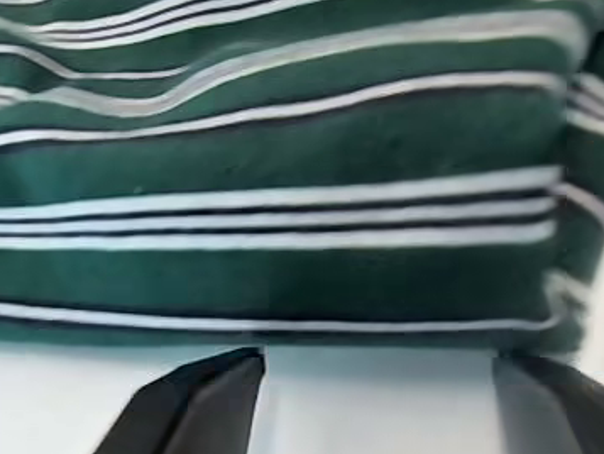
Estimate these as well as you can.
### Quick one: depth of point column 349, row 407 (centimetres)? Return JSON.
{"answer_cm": 10.2}

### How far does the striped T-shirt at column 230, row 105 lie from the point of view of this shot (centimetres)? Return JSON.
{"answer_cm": 11.1}

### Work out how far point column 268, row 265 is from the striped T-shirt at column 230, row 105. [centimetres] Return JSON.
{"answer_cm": 3.4}

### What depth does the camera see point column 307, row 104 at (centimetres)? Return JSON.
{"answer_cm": 10.0}

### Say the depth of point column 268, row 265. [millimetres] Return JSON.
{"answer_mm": 99}

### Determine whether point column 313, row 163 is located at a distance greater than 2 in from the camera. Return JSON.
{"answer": true}

